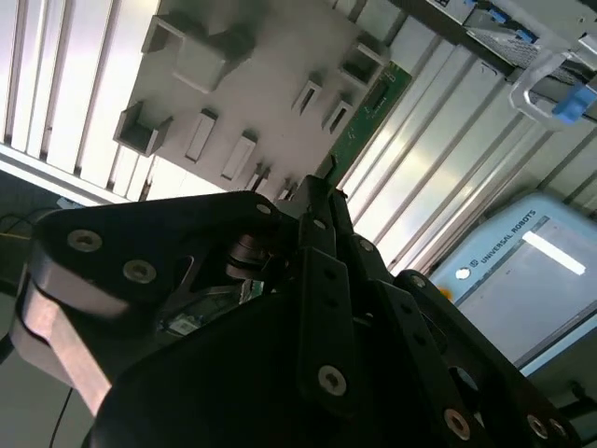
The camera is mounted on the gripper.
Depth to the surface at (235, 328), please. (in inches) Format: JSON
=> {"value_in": 3}
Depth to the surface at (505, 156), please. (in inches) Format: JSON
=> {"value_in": 16}
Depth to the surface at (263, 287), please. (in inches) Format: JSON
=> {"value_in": 5}
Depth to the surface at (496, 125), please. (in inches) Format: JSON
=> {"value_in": 15}
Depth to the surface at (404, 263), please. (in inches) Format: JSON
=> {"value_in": 19}
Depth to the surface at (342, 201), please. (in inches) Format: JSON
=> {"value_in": 6}
